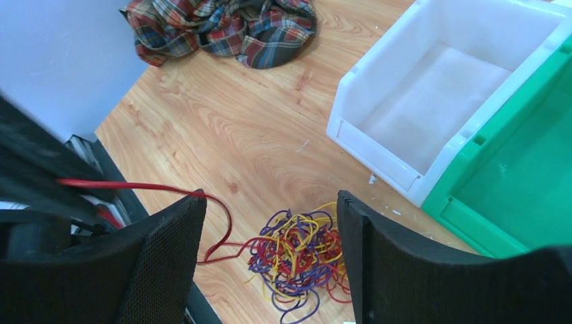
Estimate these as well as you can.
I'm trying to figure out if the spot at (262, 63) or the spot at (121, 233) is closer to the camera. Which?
spot at (121, 233)

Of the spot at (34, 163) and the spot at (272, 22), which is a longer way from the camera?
spot at (272, 22)

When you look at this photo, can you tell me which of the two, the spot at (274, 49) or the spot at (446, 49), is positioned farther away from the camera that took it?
spot at (274, 49)

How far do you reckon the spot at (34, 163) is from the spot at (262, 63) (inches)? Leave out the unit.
14.7

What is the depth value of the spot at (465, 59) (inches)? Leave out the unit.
12.3

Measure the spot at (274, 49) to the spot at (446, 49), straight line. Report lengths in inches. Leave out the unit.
8.6

